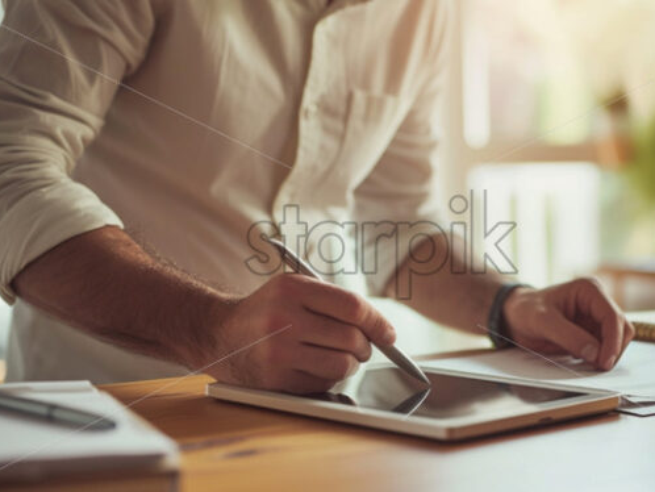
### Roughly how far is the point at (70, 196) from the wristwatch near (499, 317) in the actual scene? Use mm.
Looks like 375 millimeters.

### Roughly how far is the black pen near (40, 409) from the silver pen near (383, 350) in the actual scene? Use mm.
Looks like 276 millimeters.

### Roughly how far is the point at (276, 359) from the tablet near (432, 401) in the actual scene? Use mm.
Looks like 108 millimeters.

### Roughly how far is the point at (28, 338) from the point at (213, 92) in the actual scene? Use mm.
Looks like 286 millimeters.

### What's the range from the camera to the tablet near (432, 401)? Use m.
The camera is 0.887 meters from the tablet near (432, 401).

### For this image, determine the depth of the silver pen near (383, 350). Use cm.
It's about 98.0 centimeters away.

